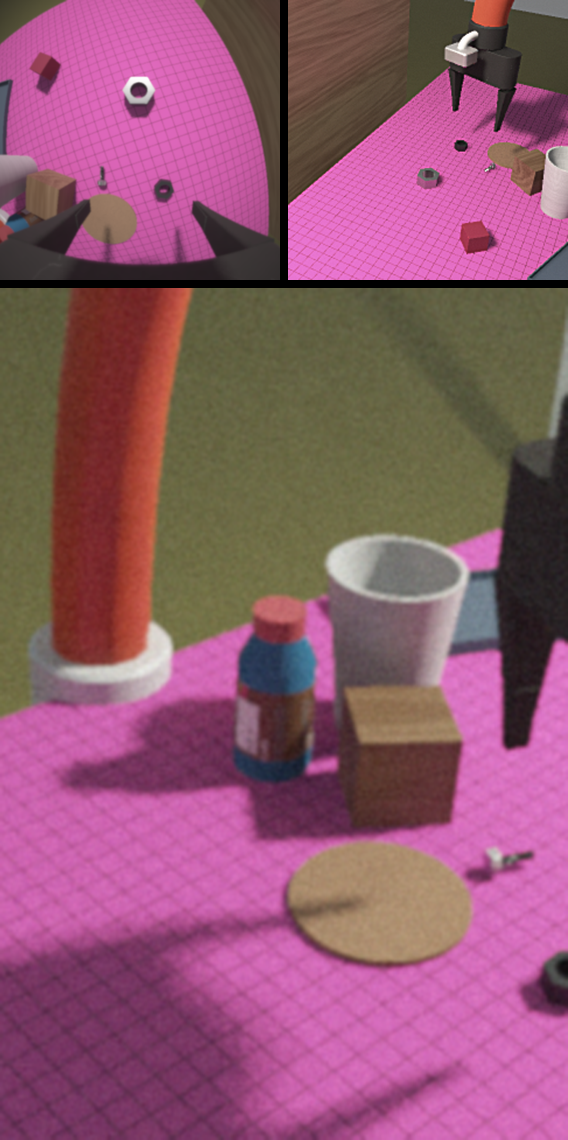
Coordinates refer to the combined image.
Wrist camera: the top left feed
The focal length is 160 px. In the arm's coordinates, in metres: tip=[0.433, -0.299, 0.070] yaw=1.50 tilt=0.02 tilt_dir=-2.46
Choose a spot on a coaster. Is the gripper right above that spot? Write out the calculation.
Coaster: at (110, 219)
Where the gripper would land: (142, 183)
Error right in the image ≈ -0.051 m
Error up in the image ≈ -0.062 m
Image right, in the arm's axes = (cos(yaw), sin(yaw)) = (cos(1.50), sin(1.50)) = (0.071, 0.997)
Image up, in the arm's axes = (-sin(yaw), cos(yaw)) = (-0.997, 0.071)
Move = error right · image right + error up · image up = -0.051 · (0.071, 0.997) + (-0.062) · (-0.997, 0.071) = (0.058, -0.055) m
Goal = tip + move = (0.433, -0.299) + (0.058, -0.055) = (0.491, -0.354) m
Length of the move = √(0.058² + (-0.055)²) = 0.080 m
Lined up (within 0.02 m)? 0.080 ≥ 0.02, so no
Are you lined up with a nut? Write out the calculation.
Nut: at (167, 192)
Where the gripper would land: (142, 183)
Error right in the image ≈ 0.038 m
Error up in the image ≈ -0.011 m
Image right, in the arm's axes = (cos(yaw), sin(yaw)) = (cos(1.50), sin(1.50)) = (0.071, 0.997)
Image up, in the arm's axes = (-sin(yaw), cos(yaw)) = (-0.997, 0.071)
Move = error right · image right + error up · image up = 0.038 · (0.071, 0.997) + (-0.011) · (-0.997, 0.071) = (0.014, 0.037) m
Goal = tip + move = (0.433, -0.299) + (0.014, 0.037) = (0.447, -0.262) m
Length of the move = √(0.014² + 0.037²) = 0.040 m
Lined up (within 0.02 m)? 0.040 ≥ 0.02, so no
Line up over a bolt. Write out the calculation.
Bolt: at (101, 179)
Where the gripper would land: (142, 183)
Error right in the image ≈ -0.060 m
Error up in the image ≈ 0.007 m
Image right, in the arm's axes = (cos(yaw), sin(yaw)) = (cos(1.50), sin(1.50)) = (0.071, 0.997)
Image up, in the arm's axes = (-sin(yaw), cos(yaw)) = (-0.997, 0.071)
Move = error right · image right + error up · image up = -0.060 · (0.071, 0.997) + 0.007 · (-0.997, 0.071) = (-0.011, -0.059) m
Goal = tip + move = (0.433, -0.299) + (-0.011, -0.059) = (0.422, -0.358) m
Length of the move = √((-0.011)² + (-0.059)²) = 0.060 m
Already lined up (within 0.02 m)? 0.060 ≥ 0.02, so no
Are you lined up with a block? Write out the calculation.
Block: at (49, 193)
Where the gripper would land: (142, 183)
Error right in the image ≈ -0.122 m
Error up in the image ≈ -0.006 m
Image right, in the arm's axes = (cos(yaw), sin(yaw)) = (cos(1.50), sin(1.50)) = (0.071, 0.997)
Image up, in the arm's axes = (-sin(yaw), cos(yaw)) = (-0.997, 0.071)
Move = error right · image right + error up · image up = -0.122 · (0.071, 0.997) + (-0.006) · (-0.997, 0.071) = (-0.003, -0.122) m
Goal = tip + move = (0.433, -0.299) + (-0.003, -0.122) = (0.430, -0.421) m
Length of the move = √((-0.003)² + (-0.122)²) = 0.122 m
Lined up (within 0.02 m)? 0.122 ≥ 0.02, so no
